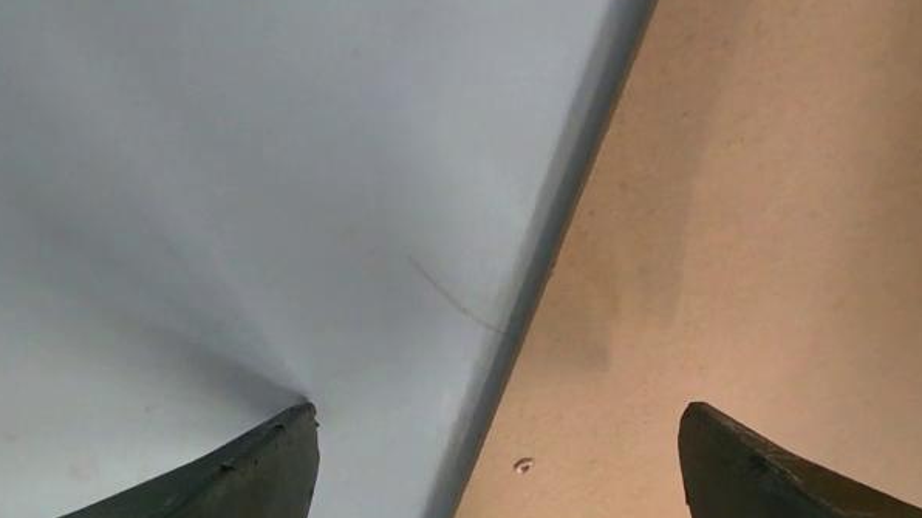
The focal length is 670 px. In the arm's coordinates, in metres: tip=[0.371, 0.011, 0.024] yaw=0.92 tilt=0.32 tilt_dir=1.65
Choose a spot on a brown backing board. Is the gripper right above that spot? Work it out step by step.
Brown backing board: at (856, 266)
Going straight down, the gripper lands at: (483, 382)
Error right in the picture: about 0.096 m
Error up in the picture: about 0.018 m
Picture right, in the arm's axes = (cos(yaw), sin(yaw)) = (cos(0.92), sin(0.92)) = (0.606, 0.796)
Picture up, in the arm's axes = (-sin(yaw), cos(yaw)) = (-0.796, 0.606)
Move = error right * picture right + error up * picture up = 0.096 * (0.606, 0.796) + 0.018 * (-0.796, 0.606) = (0.044, 0.087) m
Goal = tip + move = (0.371, 0.011) + (0.044, 0.087) = (0.415, 0.098) m
Length of the move = sqrt(0.044^2 + 0.087^2) = 0.097 m
Lined up (within 0.02 m)? 0.097 >= 0.02, so no
